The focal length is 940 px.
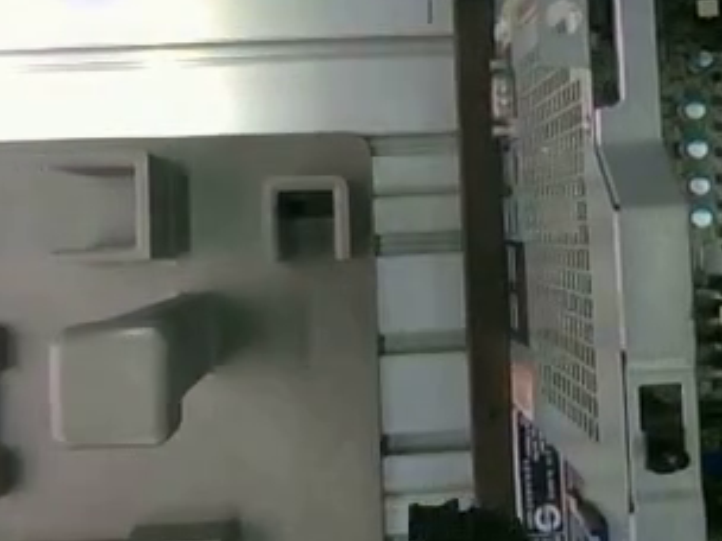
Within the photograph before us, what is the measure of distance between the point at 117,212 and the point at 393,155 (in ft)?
0.360

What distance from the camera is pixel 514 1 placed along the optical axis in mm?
316

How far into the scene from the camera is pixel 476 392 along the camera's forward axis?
0.364 meters

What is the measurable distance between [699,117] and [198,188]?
0.197m

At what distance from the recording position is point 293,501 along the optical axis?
37.5 centimetres

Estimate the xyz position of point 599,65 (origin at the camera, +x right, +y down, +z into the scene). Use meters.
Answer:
(0.058, -0.049, 0.221)

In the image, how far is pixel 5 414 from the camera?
0.372 m

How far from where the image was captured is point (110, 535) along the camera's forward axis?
375 millimetres

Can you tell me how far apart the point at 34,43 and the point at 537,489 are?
26.2cm

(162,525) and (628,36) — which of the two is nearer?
(628,36)

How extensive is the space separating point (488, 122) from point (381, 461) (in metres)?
0.139

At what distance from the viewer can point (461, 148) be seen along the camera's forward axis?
1.172 ft

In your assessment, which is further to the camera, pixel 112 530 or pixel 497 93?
pixel 112 530

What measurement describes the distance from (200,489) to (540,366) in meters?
0.149

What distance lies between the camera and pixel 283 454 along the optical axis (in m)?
0.374

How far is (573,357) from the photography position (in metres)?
0.257

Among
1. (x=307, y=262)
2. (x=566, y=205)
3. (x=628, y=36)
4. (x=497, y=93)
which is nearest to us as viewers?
(x=628, y=36)

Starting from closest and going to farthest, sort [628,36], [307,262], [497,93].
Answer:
[628,36]
[497,93]
[307,262]

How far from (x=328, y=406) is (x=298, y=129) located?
0.110m

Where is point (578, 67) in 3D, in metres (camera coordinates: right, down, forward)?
(0.055, -0.052, 0.233)

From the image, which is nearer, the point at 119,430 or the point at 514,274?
the point at 119,430

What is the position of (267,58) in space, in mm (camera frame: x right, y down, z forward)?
(-37, -85, 372)

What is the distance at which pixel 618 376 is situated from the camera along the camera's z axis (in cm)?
21.3
